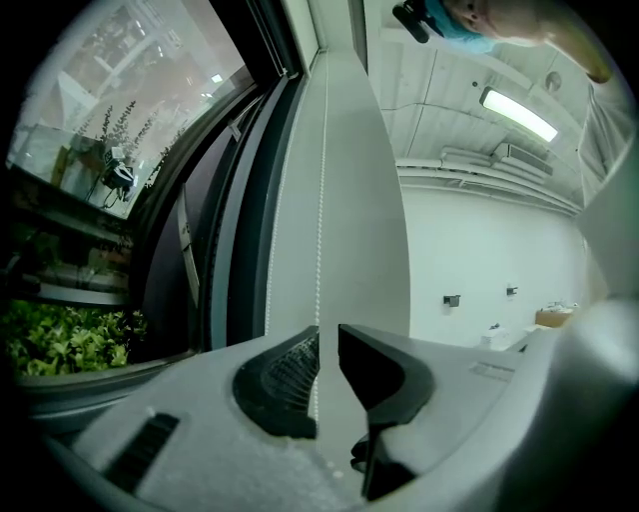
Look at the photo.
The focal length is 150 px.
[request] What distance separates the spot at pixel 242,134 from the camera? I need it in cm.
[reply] Approx. 22.8 centimeters
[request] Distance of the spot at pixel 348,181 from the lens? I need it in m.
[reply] Approx. 0.251 meters
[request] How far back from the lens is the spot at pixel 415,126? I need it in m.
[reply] Approx. 1.160 meters
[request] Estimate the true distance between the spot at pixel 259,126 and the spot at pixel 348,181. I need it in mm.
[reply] Approx. 221 millimeters
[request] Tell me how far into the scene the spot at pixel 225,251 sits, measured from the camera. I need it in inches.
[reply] Approx. 7.6 inches
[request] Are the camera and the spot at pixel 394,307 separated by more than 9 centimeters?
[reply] Yep
